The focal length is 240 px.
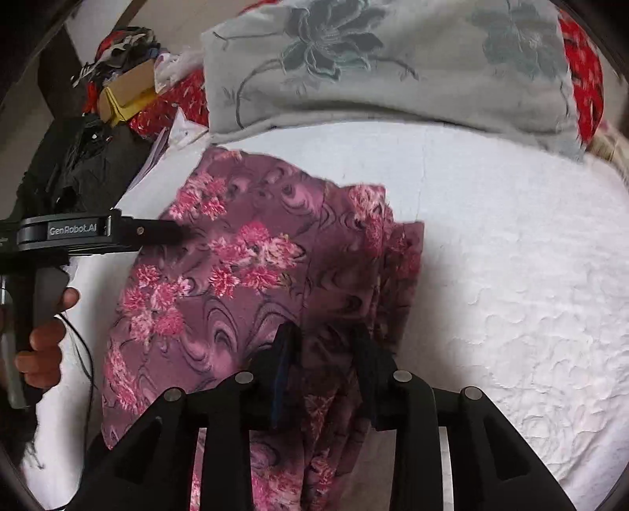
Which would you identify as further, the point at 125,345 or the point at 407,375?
the point at 125,345

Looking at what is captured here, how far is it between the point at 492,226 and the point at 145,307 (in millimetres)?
262

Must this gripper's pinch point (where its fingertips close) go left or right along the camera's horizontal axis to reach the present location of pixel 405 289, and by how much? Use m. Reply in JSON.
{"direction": "right", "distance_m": 0.047}

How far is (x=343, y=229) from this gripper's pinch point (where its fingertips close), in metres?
0.061

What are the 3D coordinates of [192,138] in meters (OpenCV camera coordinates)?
(-0.331, -0.338, 0.509)

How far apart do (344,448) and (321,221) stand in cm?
12.8

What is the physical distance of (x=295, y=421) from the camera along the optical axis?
88 mm

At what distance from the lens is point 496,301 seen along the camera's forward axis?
118 millimetres

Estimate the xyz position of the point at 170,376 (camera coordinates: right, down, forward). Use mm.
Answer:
(-85, 62, 108)

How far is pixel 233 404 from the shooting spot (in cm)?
6.2

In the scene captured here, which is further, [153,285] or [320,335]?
[153,285]

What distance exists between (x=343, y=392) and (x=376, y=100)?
0.299 meters

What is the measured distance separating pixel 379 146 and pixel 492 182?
0.128 meters

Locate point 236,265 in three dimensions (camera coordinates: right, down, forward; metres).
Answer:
(-0.048, -0.001, 0.138)

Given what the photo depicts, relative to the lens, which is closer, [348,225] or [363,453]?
[363,453]

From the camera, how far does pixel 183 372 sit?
0.109m

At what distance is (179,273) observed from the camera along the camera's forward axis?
5.78 inches

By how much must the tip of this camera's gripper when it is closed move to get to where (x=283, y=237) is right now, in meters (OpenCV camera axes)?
(-0.022, -0.054, 0.013)

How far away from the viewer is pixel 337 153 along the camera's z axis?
24.8cm

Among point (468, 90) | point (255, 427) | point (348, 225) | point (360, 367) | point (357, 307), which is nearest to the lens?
point (255, 427)

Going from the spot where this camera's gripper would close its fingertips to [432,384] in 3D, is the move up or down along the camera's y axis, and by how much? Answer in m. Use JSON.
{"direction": "down", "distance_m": 0.026}

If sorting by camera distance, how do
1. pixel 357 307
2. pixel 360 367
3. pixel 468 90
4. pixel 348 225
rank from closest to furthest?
1. pixel 360 367
2. pixel 357 307
3. pixel 348 225
4. pixel 468 90

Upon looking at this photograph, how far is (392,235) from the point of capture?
0.141 m

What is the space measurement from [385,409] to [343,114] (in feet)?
1.075

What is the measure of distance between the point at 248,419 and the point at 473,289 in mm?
140

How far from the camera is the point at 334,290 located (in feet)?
0.382

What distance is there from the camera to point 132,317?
5.31 inches
